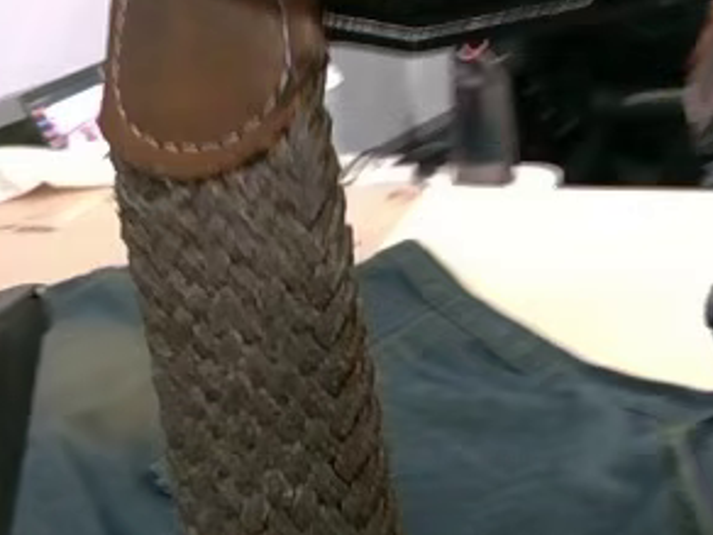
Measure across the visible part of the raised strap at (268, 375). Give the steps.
Actual size ≈ 2.7 cm
Opposite edges: (158, 394), (372, 359)
Size in the image = √((372 - 158)² + (394 - 359)²) = 217 px
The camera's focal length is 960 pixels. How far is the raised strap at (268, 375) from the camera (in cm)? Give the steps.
Distance = focal length · actual size / size in the image = 960 · 2.7 / 217 = 11.9 cm
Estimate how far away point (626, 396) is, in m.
0.357
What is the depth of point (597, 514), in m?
0.293
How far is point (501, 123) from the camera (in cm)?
105.2
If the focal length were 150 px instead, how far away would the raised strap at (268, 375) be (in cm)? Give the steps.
Distance = focal length · actual size / size in the image = 150 · 2.7 / 217 = 1.9 cm
